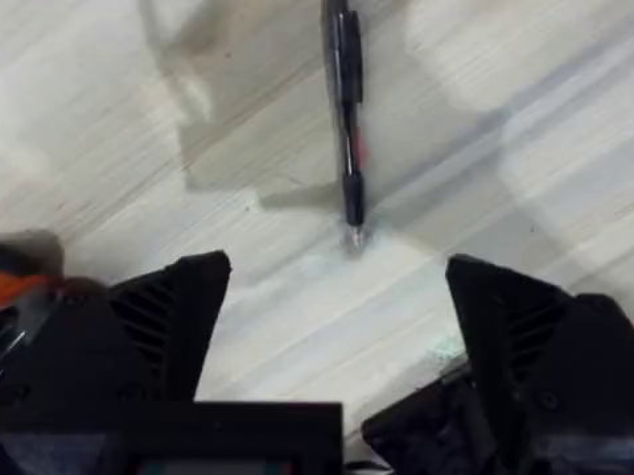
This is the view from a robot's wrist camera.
If you measured from the camera, how much farther would point (494, 247) be than point (535, 111)?
Roughly 4.2 cm.
Which is closer to the camera if you compare point (23, 288) and point (390, 209)?
Point (23, 288) is closer to the camera.
What's the distance to the pen seen at (349, 126) from the camera position?
About 26.8 cm from the camera.
Please verify whether the lens is less than 62 cm from point (274, 232).
yes
